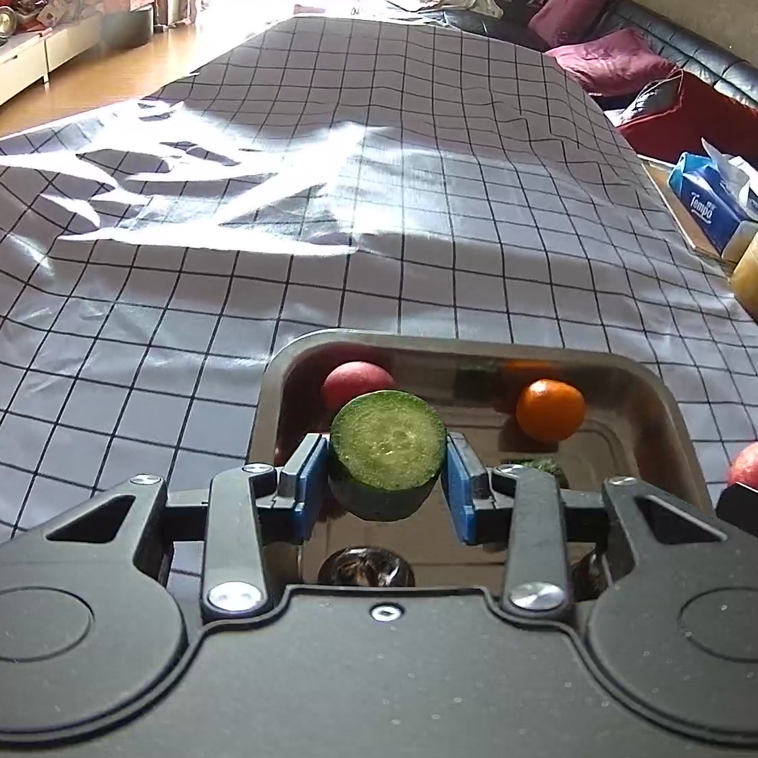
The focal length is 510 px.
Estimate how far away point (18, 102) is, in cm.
225.7
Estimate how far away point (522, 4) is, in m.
3.33
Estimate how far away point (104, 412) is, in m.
0.27
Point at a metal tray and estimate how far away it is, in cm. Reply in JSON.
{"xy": [633, 431], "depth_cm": 30.2}
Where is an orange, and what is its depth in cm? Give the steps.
Pixel: (549, 412)
Edges: (539, 440), (560, 381)
Size in the image = √((560 − 539)² + (440 − 381)²) = 63 px
Physical size ≈ 3.6 cm
Distance = focal length × physical size / size in the image = 510 × 3.6 / 63 = 29.1 cm
